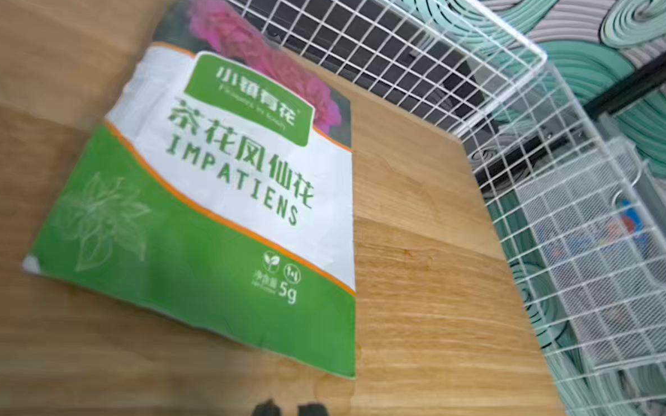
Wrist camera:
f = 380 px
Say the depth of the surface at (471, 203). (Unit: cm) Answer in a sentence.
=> The depth is 25.3cm.
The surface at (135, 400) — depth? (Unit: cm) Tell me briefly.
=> Approximately 8.6cm.
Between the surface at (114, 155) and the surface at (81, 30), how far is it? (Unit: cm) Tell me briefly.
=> Close to 5.9cm.
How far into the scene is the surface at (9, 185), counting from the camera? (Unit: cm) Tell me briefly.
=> 9.0cm.
